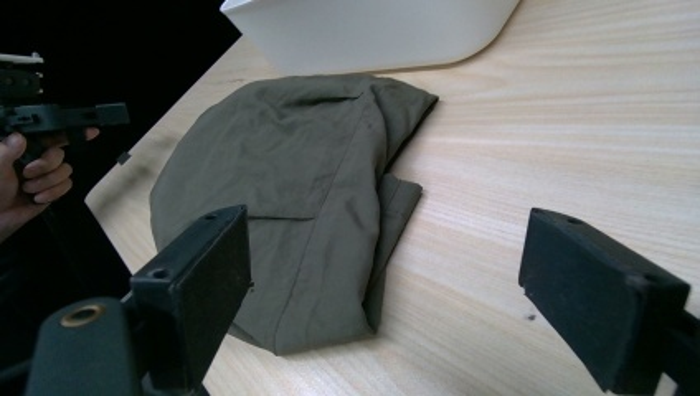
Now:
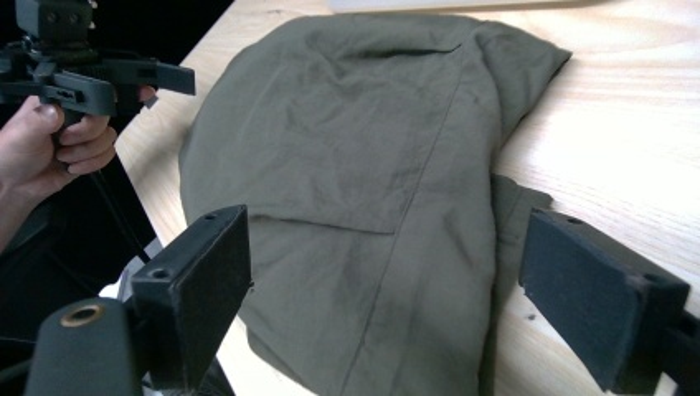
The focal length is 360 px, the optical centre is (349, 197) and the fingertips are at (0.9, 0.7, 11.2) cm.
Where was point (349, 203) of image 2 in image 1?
[283, 201]
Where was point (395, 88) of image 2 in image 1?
[318, 123]
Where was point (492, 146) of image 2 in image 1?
[379, 153]
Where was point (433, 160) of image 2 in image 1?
[342, 167]
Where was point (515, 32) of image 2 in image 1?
[399, 83]
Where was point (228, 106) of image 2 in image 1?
[195, 147]
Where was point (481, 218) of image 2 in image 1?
[369, 199]
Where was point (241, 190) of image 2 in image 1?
[203, 205]
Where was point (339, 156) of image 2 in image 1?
[277, 171]
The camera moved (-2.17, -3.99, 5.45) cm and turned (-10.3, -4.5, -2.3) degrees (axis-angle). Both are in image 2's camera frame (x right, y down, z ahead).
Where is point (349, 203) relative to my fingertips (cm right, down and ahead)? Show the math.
Same point in image 1: (283, 201)
Lens distortion: small
Corrected for the turn = (283, 201) rotated by (10.3, 4.5, 2.3) degrees = (312, 134)
Parallax in y = 134 - 203 = -69 px
Pixels from centre = 134 - 197 = -63 px
Depth = (focal length * move down - pixels from centre * move ahead) / parallax = (360 * (-3.99) - (-63) * 5.45) / (-69) = (-1436.4 - (-343.35)) / (-69) = -1093.05 / (-69) = 15.8 cm
Right of the camera = (x - centre x) * depth / focal length = (349 - 349) * 15.8 / 360 = 0.0 cm
Down from the camera = (y - centre y) * depth / focal length = (203 - 197) * 15.8 / 360 = 0.3 cm
From the fingertips = (right, down, depth) - fingertips = (0.0, 0.3, 15.8) - (0.9, 0.7, 11.2) = (-0.9, -0.4, 4.6) cm
Between the fingers? no
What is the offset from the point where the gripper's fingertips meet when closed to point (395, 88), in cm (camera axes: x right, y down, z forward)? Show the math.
Same point in image 1: (318, 123)
Lens distortion: small
Corrected for the turn = (318, 123) rotated by (10.3, 4.5, 2.3) degrees = (350, 52)
Parallax in x = 350 - 395 = -45 px
Pixels from centre = 350 - 349 = 1 px
Depth = (focal length * move right - pixels from centre * move ahead) / parallax = (360 * (-2.17) - 1 * 5.45) / (-45) = (-781.2 - 5.45) / (-45) = -786.65 / (-45) = 17.5 cm
Right of the camera = (x - centre x) * depth / focal length = (395 - 349) * 17.5 / 360 = 2.2 cm
Down from the camera = (y - centre y) * depth / focal length = (88 - 197) * 17.5 / 360 = -5.3 cm
From the fingertips = (right, down, depth) - fingertips = (2.2, -5.3, 17.5) - (0.9, 0.7, 11.2) = (1.3, -6.0, 6.3) cm
Between the fingers? no
